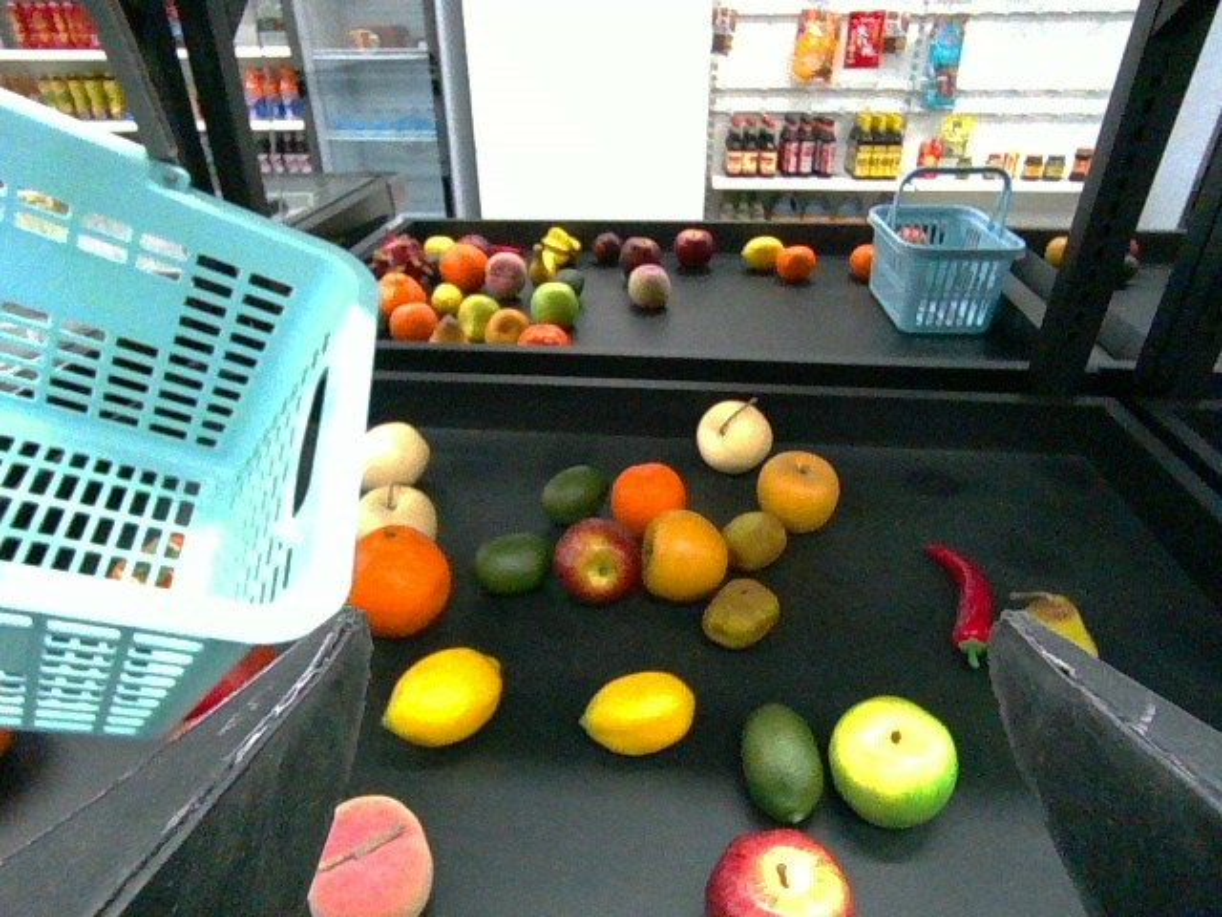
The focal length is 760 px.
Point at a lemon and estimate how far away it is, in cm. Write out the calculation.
Pixel: (640, 713)
Edge pixels: (583, 713), (694, 713)
Span in the image = 694 − 583 = 111 px
Real span ≈ 8.5 cm
Depth = focal length × real span / span in the image = 760 × 8.5 / 111 = 58.2 cm
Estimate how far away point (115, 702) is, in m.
0.363
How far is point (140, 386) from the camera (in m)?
0.503
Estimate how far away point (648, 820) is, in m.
0.536
